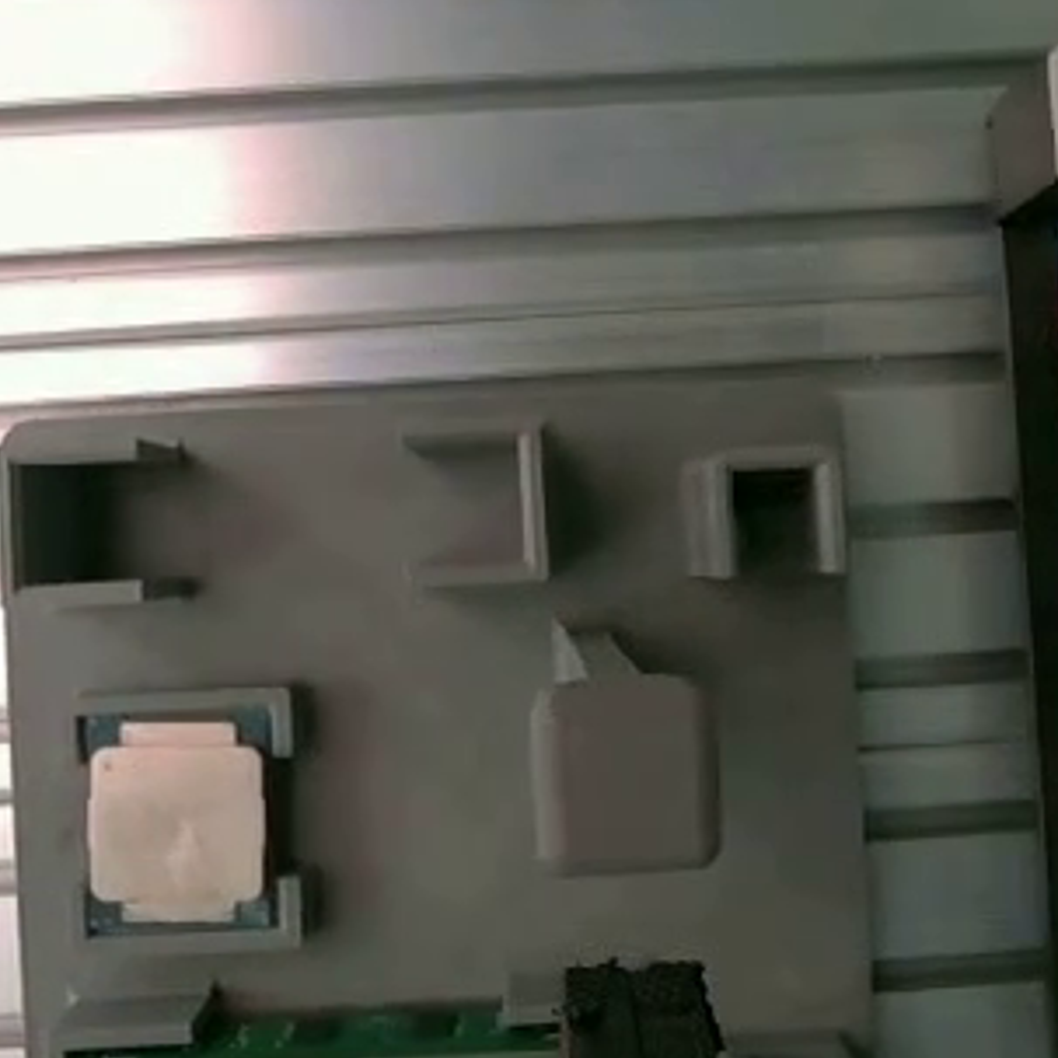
If you swept your eyes down from the top edge of the picture, which of the grey holder block at pixel 766,508 or the green circuit strip would you come to first? the grey holder block
If the arm on the image's right takes whichever of the two is further right, which does it take, the grey holder block at pixel 766,508 or the green circuit strip? the grey holder block
If your eyes travel down the frame, which of the green circuit strip or the grey holder block at pixel 766,508 is the final one they meet? the green circuit strip
From the camera's view, which of the two is not the rightmost: the grey holder block at pixel 766,508 or the green circuit strip? the green circuit strip
